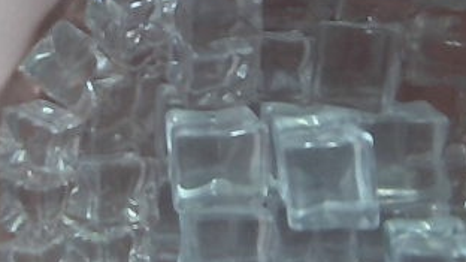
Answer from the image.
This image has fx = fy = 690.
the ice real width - 25 mm
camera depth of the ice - 177 mm
